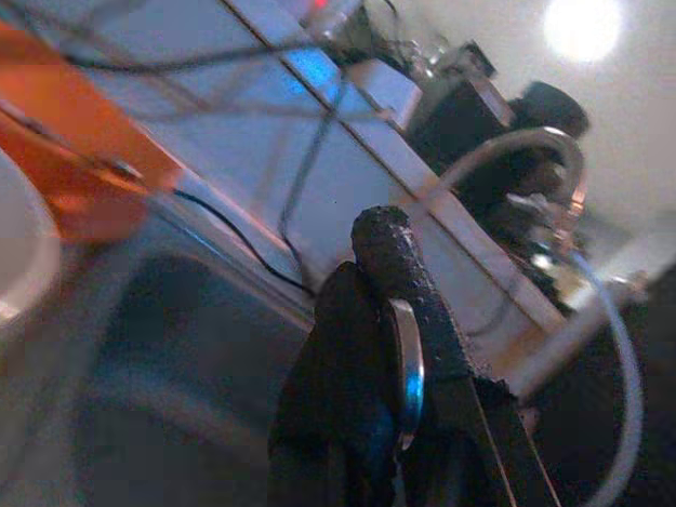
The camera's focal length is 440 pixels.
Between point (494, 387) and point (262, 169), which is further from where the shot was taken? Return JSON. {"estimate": "point (262, 169)"}
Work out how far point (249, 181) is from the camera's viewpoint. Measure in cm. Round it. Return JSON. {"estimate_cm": 53}
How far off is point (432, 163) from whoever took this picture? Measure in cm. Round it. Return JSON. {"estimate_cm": 58}
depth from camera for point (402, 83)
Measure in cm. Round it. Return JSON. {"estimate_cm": 48}
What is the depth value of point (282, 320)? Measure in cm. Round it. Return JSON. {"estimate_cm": 50}
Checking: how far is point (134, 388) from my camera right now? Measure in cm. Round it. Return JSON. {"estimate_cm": 44}
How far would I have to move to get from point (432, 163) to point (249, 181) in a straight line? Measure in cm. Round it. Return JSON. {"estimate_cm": 24}
